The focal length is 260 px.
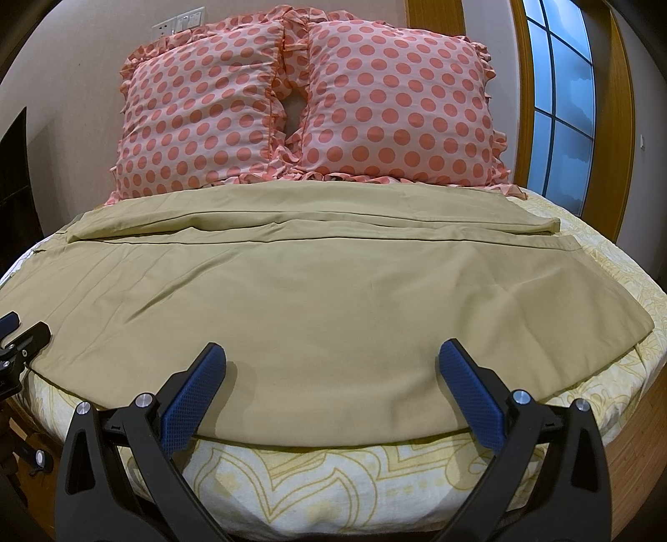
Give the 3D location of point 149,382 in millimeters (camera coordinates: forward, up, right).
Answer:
(93, -53, -88)

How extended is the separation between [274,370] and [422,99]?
0.458 metres

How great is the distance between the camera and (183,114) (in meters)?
0.385

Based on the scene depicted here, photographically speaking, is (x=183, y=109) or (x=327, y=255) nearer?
(x=327, y=255)

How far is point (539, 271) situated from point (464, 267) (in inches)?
3.26

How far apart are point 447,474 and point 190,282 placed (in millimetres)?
186

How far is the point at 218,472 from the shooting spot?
0.223 ft

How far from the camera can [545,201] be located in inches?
15.04

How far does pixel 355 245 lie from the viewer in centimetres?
19.8

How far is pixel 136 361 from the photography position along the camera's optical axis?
0.101 m

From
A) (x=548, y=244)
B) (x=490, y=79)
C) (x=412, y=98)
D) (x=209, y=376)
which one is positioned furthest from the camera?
(x=490, y=79)

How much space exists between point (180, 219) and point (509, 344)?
0.309 meters

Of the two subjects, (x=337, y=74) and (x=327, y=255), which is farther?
(x=337, y=74)

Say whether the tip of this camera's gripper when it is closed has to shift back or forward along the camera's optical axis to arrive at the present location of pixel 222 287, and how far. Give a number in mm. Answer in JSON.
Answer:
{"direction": "forward", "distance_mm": 34}

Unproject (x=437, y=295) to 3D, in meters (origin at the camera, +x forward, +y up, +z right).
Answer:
(0.141, -0.014, 0.061)

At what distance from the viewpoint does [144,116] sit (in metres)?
0.382

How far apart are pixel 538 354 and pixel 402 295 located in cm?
8.8

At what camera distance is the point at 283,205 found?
0.870ft

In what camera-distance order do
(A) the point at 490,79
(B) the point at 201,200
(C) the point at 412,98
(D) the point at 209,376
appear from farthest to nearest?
1. (A) the point at 490,79
2. (C) the point at 412,98
3. (B) the point at 201,200
4. (D) the point at 209,376

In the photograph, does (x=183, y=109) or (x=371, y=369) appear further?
(x=183, y=109)

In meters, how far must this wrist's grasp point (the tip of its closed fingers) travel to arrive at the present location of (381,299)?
0.036

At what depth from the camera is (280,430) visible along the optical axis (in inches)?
3.27

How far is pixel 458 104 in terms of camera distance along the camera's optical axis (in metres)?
0.355

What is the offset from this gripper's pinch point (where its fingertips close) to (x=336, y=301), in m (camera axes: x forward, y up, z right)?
(0.016, 0.020, 0.001)

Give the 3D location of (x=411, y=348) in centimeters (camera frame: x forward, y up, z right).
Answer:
(11.2, -3.5, 3.6)

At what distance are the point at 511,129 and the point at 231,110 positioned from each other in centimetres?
72.3

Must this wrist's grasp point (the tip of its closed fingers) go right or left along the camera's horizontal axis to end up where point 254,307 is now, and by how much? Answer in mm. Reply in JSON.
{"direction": "left", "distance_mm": 46}
